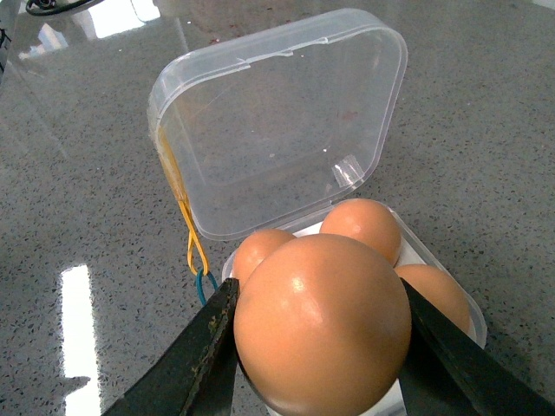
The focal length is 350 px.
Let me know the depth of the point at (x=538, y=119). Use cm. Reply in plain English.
The point at (x=538, y=119) lies at roughly 29.5 centimeters from the camera.
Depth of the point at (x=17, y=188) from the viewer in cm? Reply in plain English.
The estimated depth of the point at (x=17, y=188) from the camera is 30.4 centimeters.
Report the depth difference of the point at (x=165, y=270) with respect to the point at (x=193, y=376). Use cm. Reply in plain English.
The extra depth of the point at (x=165, y=270) over the point at (x=193, y=376) is 16.4 centimeters.
